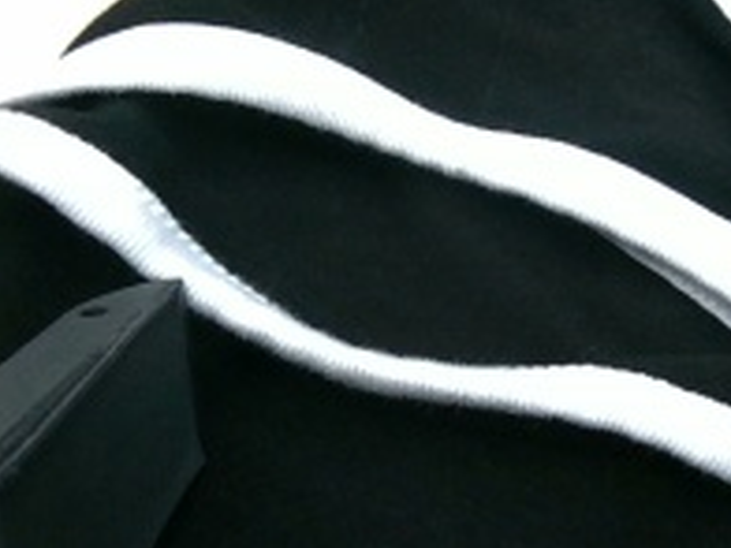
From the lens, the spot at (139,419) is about 86 millimeters away.
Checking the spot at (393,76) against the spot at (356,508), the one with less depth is the spot at (356,508).
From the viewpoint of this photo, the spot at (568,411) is 98 millimeters away.
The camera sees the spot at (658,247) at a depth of 111 millimeters.
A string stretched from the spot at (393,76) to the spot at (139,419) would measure 77 millimeters.
